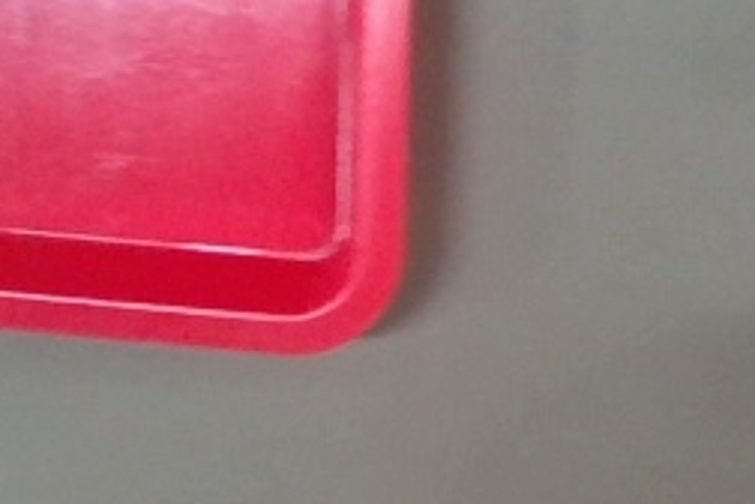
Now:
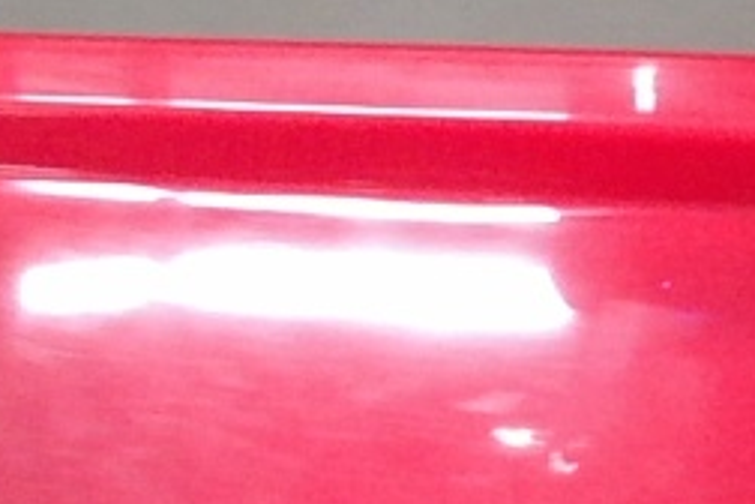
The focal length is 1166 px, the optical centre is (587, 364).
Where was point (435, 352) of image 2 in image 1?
out of view
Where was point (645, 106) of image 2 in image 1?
out of view
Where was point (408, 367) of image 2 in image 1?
out of view
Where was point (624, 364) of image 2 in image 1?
out of view
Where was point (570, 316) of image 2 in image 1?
out of view
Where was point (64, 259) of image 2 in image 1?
out of view
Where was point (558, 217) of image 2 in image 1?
out of view
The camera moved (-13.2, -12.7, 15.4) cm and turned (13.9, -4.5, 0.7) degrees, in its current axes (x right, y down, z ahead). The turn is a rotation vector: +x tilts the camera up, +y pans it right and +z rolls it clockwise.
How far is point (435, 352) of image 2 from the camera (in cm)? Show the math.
Same point in image 1: out of view, so can't triangulate
Depth by eye ≈ 23.4 cm
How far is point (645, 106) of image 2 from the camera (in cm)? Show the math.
Same point in image 1: out of view, so can't triangulate
Depth by eye ≈ 19.6 cm
